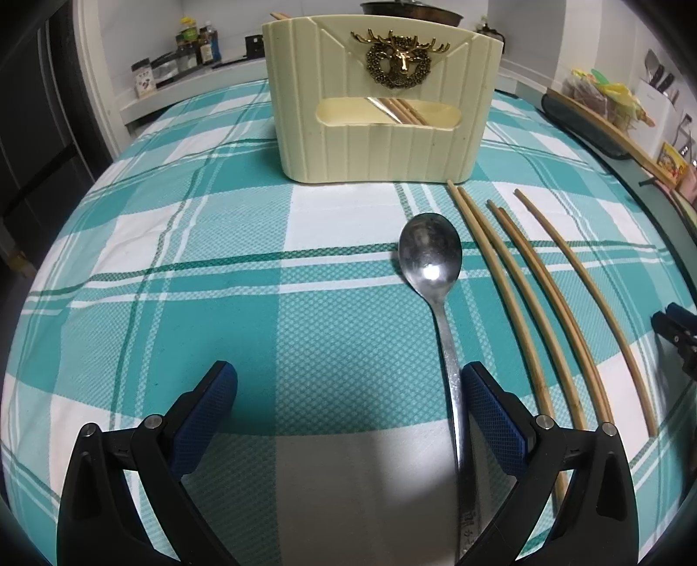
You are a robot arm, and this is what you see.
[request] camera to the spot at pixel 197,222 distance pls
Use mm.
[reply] 172
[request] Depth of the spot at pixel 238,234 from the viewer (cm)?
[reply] 16
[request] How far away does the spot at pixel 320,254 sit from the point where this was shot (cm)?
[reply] 15
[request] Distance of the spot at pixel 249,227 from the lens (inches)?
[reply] 6
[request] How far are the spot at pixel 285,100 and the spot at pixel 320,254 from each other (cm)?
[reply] 10
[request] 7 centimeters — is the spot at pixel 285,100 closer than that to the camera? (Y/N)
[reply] N
